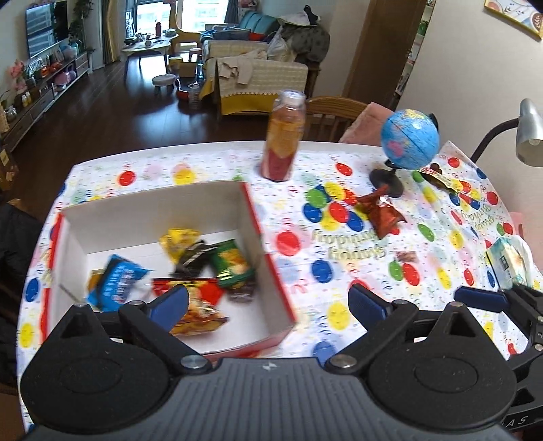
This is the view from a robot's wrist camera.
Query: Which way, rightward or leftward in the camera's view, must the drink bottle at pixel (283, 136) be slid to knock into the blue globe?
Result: Rightward.
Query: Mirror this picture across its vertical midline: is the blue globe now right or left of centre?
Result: Left.
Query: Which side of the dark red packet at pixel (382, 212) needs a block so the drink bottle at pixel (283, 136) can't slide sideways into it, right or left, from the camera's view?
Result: Left.
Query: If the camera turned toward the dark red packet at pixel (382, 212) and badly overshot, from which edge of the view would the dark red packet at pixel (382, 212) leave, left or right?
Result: Left.
